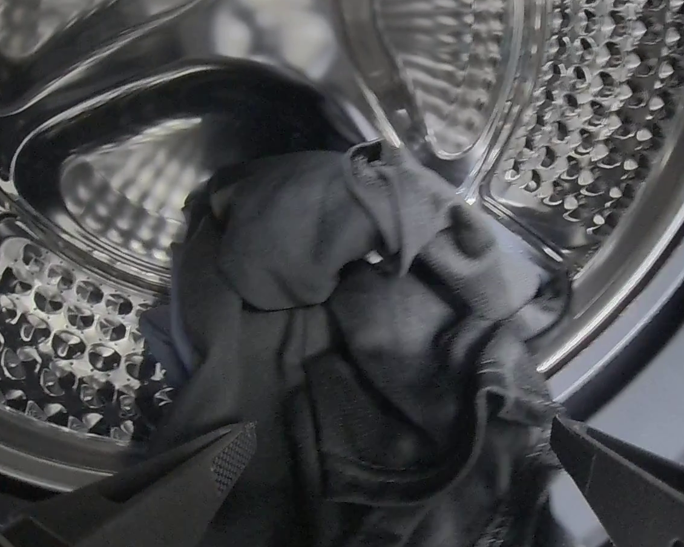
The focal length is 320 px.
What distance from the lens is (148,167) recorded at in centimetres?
23.5

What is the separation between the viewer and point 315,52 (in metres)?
0.200

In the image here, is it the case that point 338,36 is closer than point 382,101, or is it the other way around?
point 338,36

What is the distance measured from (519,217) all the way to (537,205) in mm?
24

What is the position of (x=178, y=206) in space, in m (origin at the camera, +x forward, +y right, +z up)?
(0.268, -0.147, 0.059)

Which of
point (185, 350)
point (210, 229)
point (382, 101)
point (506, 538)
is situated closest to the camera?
point (506, 538)

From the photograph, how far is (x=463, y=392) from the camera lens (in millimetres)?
100

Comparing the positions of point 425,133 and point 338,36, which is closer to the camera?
point 338,36

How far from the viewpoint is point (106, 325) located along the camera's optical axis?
224mm

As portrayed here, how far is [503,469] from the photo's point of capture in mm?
91

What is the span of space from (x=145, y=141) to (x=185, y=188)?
52 mm

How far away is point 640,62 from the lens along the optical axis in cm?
14.0

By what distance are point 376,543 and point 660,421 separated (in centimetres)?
11.2

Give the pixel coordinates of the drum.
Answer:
(348, 349)

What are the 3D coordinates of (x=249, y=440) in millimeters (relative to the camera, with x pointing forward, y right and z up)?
(102, -33, -58)

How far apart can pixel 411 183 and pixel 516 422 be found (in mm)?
100

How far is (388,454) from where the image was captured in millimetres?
98

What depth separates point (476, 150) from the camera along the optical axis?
308 millimetres
